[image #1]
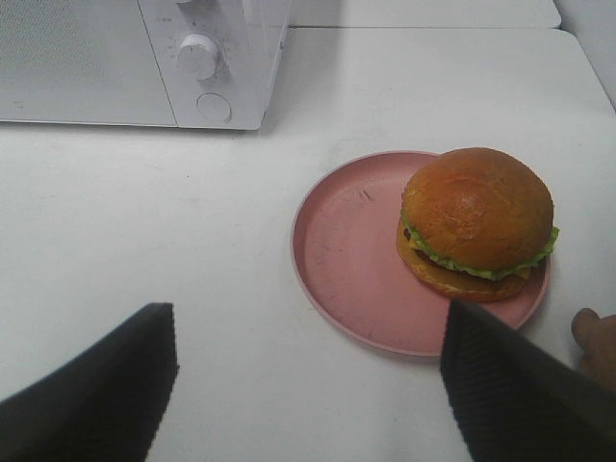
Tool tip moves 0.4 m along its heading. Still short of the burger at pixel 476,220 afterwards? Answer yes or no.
no
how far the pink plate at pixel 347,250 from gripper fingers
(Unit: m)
About 0.319 m from the pink plate at pixel 347,250.
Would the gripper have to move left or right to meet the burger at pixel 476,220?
Hmm, right.
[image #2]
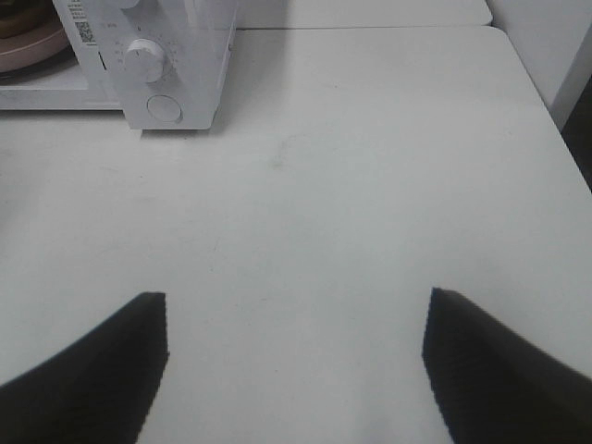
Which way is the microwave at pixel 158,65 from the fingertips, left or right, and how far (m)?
Estimate: 0.123 m to the left.
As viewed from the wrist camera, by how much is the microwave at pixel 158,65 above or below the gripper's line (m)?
I'd say 0.038 m up.
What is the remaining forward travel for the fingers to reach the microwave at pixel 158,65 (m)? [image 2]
Estimated 0.362 m.
